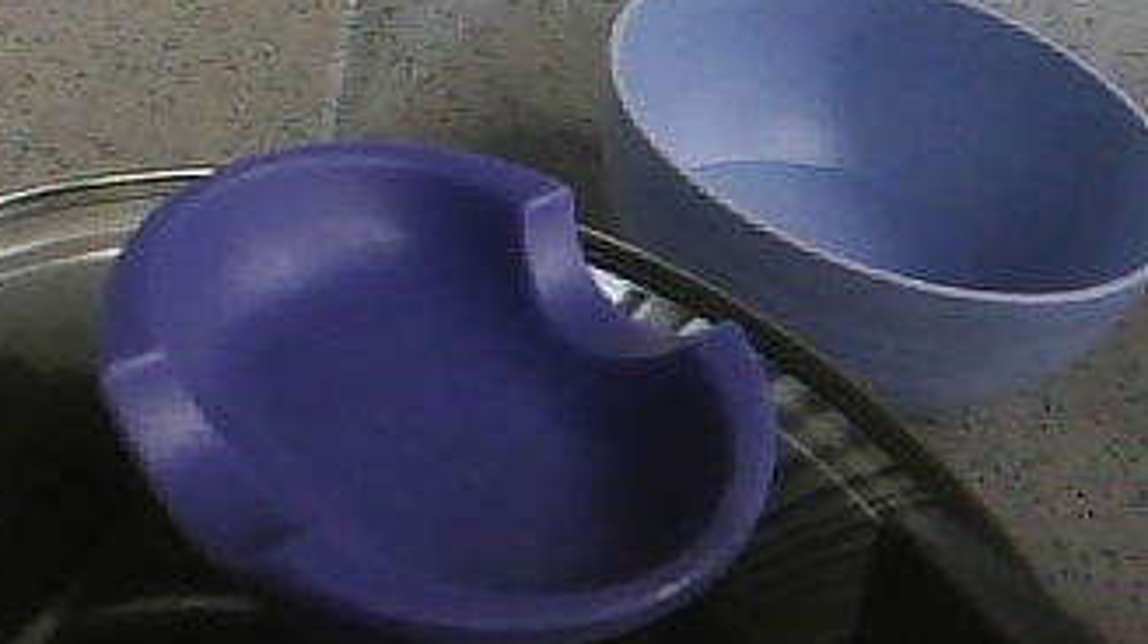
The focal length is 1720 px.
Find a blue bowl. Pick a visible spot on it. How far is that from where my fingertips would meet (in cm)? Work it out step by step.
Where the fingertips would meet: pixel (364, 630), depth ≈ 11.6 cm
Blue bowl: pixel (869, 155), depth ≈ 51.3 cm
Ahead = object depth - fingertip depth = 51.3 - 11.6 = 39.7 cm
Right of the fingertips ≈ 14.9 cm
Down from the fingertips ≈ -2.8 cm
Straight-line distance = sqrt(ahead^2 + right^2 + down^2) = sqrt(39.7^2 + 14.9^2 + (-2.8)^2) = 42.5 cm
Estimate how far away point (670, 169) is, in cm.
41.8
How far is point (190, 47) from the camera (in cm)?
53.1
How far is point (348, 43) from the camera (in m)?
0.55
